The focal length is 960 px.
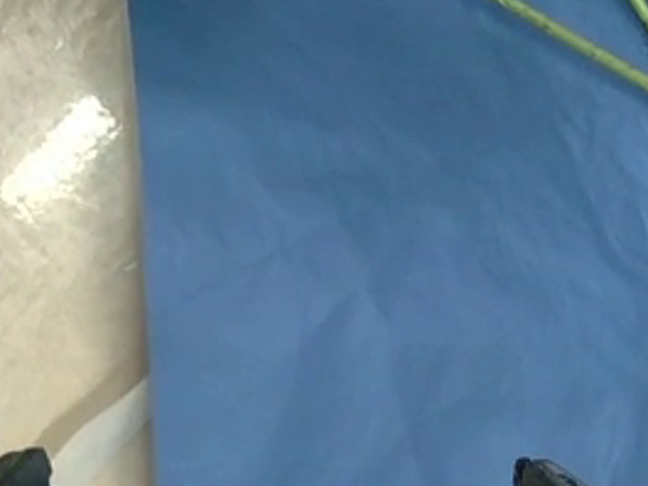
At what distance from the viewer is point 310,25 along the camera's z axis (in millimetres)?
337

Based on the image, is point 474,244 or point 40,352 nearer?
point 40,352

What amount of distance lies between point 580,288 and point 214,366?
0.478ft

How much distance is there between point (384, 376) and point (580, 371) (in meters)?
0.082

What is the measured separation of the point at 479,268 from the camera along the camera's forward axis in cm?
34.9

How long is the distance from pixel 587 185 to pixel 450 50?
7.5 cm

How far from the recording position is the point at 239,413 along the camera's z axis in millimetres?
310

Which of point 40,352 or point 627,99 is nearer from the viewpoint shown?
point 40,352

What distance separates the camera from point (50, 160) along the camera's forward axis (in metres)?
0.319

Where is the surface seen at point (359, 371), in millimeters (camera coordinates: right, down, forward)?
(12, 45, 327)

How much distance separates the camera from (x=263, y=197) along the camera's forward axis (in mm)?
321

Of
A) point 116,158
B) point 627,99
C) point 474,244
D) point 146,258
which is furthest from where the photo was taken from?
point 627,99

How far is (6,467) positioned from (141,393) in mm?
185

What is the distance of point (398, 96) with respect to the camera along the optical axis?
0.346 m

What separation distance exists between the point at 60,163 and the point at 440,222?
0.436 ft

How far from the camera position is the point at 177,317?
30.5 cm

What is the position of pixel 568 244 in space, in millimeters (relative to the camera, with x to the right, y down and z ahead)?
(93, 1, 364)

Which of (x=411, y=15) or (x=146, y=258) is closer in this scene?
(x=146, y=258)

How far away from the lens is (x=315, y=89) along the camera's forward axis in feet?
1.095

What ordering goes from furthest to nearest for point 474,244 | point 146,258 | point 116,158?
point 474,244
point 116,158
point 146,258

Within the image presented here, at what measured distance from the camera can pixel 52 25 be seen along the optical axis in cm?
32.3

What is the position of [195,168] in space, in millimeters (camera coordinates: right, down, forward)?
(-41, -24, 311)

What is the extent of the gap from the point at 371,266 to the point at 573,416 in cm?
9.9
